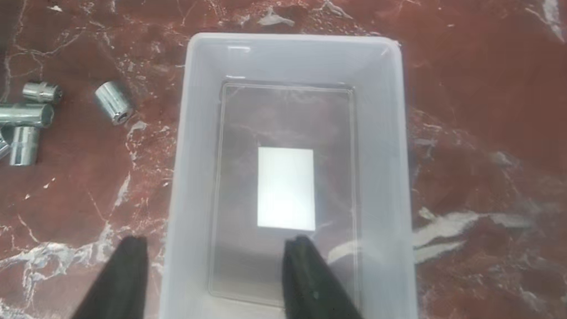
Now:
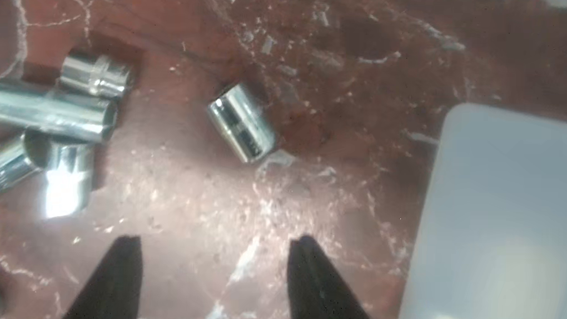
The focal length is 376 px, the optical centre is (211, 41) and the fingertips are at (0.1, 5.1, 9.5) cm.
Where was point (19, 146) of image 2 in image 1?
out of view
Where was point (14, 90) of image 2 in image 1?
out of view
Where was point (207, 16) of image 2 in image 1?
[100, 58]
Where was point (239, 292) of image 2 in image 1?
[120, 213]
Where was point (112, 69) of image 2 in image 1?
[48, 86]
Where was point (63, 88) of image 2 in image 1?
[24, 101]
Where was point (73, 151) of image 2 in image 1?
[26, 130]
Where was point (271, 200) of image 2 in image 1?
[135, 151]
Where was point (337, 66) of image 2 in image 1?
[165, 71]
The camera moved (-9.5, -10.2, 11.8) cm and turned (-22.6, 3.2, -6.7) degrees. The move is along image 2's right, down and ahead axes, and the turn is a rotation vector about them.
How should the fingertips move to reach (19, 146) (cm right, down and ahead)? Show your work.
In image 1: out of view, so can't triangulate
Depth by eye ≈ 14.5 cm
Right of the camera ≈ -7.4 cm
Down from the camera ≈ 3.8 cm
Offset = (right, down, depth) − fingertips = (-7.4, 3.8, 14.5) − (0.1, 5.1, 9.5) = (-7.5, -1.3, 5.0) cm
Between the fingers? no
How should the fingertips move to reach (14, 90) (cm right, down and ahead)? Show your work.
In image 1: out of view, so can't triangulate
Depth by eye ≈ 14.7 cm
Right of the camera = (x − centre x) × depth ÷ focal length = (14 − 211) × 14.7 ÷ 376 = -7.7 cm
Down from the camera = (y − centre y) × depth ÷ focal length = (90 − 41) × 14.7 ÷ 376 = 1.9 cm
Offset = (right, down, depth) − fingertips = (-7.7, 1.9, 14.7) − (0.1, 5.1, 9.5) = (-7.8, -3.2, 5.2) cm
Between the fingers? no
